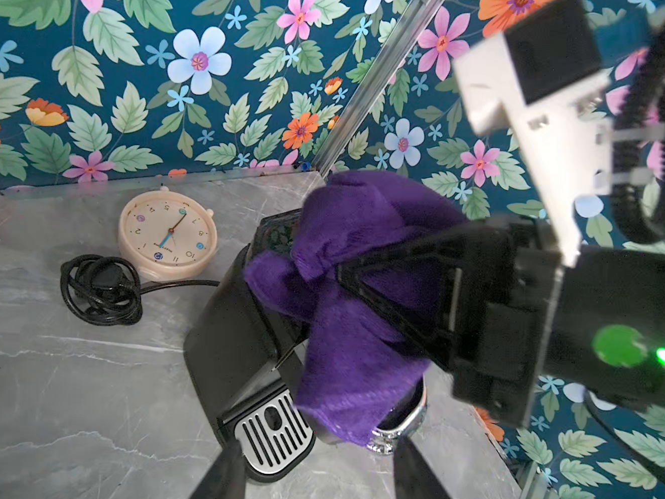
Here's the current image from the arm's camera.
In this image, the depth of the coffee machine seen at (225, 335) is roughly 33.1 cm.
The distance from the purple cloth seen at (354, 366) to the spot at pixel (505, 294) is 7.4 cm.
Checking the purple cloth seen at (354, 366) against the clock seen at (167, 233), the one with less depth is the purple cloth.
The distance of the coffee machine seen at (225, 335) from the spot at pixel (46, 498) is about 20.2 cm.
